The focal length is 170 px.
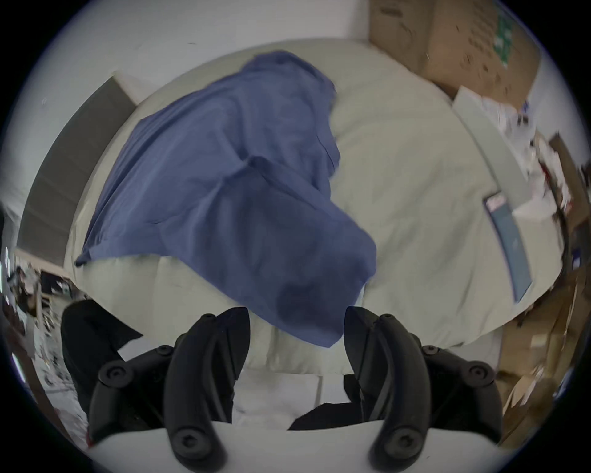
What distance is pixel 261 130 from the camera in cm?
21.0

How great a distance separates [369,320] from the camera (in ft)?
0.292

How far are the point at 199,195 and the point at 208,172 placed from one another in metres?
0.033

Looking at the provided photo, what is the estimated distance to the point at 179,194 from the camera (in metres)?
0.203

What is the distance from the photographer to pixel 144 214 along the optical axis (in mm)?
196

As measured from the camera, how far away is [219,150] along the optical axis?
0.691 ft

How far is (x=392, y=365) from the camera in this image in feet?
0.170

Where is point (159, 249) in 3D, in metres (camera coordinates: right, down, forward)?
(-0.179, 0.016, 0.186)

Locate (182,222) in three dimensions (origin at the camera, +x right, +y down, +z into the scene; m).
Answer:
(-0.144, -0.018, 0.192)

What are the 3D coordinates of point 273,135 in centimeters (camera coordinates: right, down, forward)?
(-2.9, -13.5, 20.7)

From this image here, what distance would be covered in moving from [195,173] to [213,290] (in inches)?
6.24

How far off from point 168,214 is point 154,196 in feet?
0.156

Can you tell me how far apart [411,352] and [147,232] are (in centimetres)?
29.8

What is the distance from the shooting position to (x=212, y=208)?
191 mm

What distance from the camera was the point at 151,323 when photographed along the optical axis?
16.1cm

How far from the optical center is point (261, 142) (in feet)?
0.680
